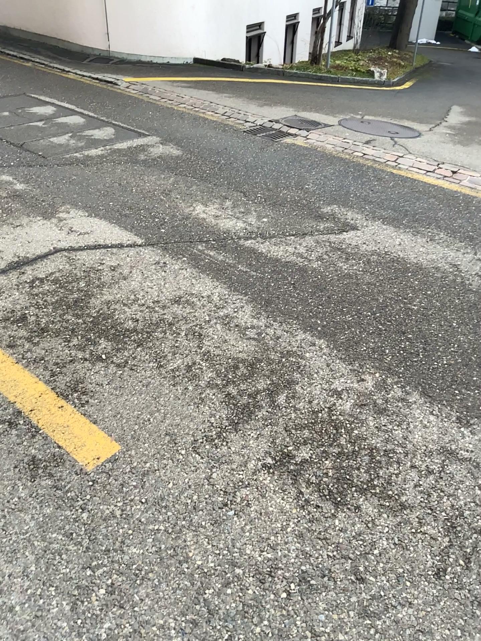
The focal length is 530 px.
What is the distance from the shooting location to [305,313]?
114 inches

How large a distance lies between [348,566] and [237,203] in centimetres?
300

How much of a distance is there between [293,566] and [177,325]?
53.6 inches

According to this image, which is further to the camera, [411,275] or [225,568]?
[411,275]

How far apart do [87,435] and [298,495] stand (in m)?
0.83

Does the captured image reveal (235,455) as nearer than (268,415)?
Yes

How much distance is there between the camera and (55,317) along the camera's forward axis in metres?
2.70

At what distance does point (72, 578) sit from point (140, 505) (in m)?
0.31

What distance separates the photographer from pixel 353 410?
7.50 feet

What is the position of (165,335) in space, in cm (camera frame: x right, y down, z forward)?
(-37, 11, 264)

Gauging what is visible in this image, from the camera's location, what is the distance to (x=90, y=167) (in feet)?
15.0

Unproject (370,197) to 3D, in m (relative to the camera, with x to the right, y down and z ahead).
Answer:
(1.09, -0.97, 4.44)

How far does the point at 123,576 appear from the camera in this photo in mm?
1608

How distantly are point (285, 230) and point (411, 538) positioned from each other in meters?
2.43

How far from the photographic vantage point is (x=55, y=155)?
15.8ft

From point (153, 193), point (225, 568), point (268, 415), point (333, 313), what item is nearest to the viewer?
point (225, 568)

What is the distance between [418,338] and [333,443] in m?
0.94

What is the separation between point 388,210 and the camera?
4230 mm

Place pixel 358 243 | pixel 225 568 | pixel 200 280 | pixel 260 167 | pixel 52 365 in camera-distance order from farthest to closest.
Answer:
pixel 260 167 → pixel 358 243 → pixel 200 280 → pixel 52 365 → pixel 225 568

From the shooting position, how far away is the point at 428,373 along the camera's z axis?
99.6 inches

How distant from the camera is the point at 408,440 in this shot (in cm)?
216

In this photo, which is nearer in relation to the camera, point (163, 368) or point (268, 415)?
point (268, 415)

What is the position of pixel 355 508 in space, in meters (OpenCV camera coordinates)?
(0.41, 0.68, 1.87)
